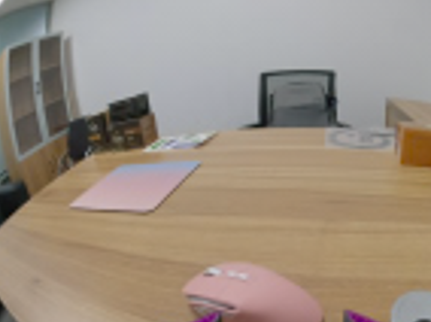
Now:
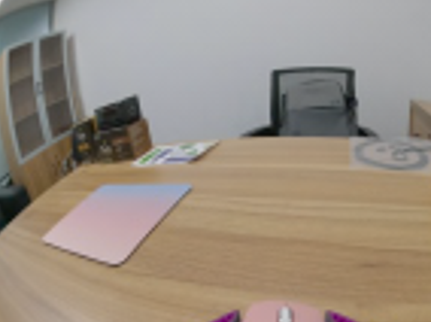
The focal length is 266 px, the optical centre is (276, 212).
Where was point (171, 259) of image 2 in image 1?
[193, 204]
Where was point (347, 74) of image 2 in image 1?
[329, 76]
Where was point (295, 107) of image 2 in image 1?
[282, 106]
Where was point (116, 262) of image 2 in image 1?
[148, 210]
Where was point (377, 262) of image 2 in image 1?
[340, 200]
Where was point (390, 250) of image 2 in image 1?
[349, 194]
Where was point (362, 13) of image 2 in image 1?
[344, 19]
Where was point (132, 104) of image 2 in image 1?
[142, 100]
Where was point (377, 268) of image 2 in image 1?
[340, 203]
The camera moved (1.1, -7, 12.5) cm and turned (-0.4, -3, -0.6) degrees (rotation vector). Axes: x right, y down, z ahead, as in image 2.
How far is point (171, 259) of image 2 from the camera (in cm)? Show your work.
In image 1: (193, 204)
Lens distortion: too large to triangulate
Estimated depth ≈ 28.5 cm
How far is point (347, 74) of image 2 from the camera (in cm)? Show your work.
In image 1: (329, 76)
Lens distortion: too large to triangulate
Estimated depth ≈ 116.1 cm
